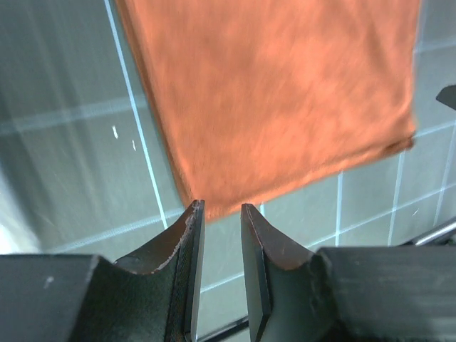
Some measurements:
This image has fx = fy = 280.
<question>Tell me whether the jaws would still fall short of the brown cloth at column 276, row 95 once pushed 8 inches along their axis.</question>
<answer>No.</answer>
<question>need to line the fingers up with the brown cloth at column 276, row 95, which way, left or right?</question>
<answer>Right, as far as I can tell.</answer>
